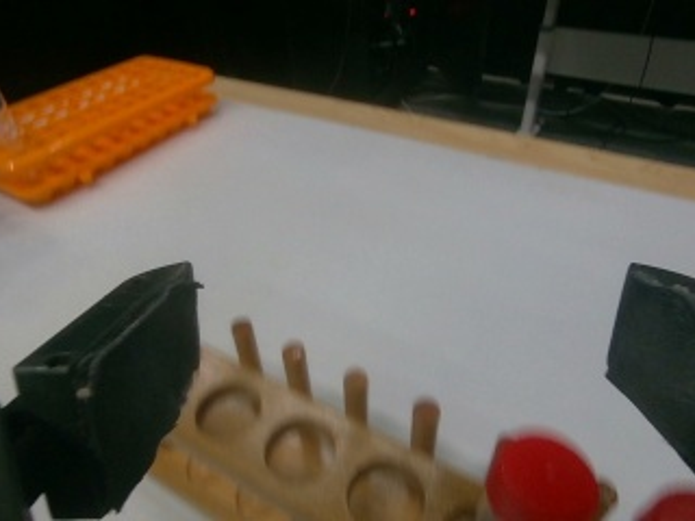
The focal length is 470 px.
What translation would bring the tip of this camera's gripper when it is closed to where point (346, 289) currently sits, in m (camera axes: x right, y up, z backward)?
(-0.011, -0.014, -0.213)

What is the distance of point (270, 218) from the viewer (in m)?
0.394

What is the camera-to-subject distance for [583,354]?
0.275 m

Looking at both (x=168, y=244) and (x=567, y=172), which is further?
(x=567, y=172)

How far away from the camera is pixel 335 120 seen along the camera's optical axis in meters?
0.562

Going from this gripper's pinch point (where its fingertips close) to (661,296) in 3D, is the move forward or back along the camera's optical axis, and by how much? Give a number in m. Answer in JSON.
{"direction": "back", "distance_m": 0.041}

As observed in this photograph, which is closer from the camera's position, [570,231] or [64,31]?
[570,231]

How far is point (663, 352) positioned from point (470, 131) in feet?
1.623

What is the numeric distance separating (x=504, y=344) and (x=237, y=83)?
0.533 m

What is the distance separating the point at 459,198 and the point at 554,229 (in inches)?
3.18

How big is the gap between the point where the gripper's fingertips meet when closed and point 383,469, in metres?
0.069

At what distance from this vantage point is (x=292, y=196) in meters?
0.417

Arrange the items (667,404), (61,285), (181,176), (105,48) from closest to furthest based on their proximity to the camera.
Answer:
1. (667,404)
2. (61,285)
3. (181,176)
4. (105,48)

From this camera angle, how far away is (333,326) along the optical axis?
0.990ft

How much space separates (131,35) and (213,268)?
1.312 m

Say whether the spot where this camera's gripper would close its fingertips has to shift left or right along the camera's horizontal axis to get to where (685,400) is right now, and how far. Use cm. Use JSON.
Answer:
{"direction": "right", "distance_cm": 3.9}

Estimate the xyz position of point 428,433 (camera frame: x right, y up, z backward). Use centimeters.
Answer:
(3.0, -6.3, -17.2)

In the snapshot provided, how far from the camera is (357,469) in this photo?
144 mm

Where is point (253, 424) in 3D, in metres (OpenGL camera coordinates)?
(-0.032, -0.056, -0.160)

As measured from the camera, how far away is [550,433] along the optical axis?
9.44 inches

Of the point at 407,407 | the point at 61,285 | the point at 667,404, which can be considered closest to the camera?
the point at 667,404

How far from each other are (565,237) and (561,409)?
153 millimetres

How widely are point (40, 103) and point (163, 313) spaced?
527 mm

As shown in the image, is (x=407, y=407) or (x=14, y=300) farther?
(x=14, y=300)

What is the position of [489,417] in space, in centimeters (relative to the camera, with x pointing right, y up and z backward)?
(7.5, -8.3, -24.8)

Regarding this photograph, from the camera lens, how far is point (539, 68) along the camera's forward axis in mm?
1565

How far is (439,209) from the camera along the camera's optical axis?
0.391 metres
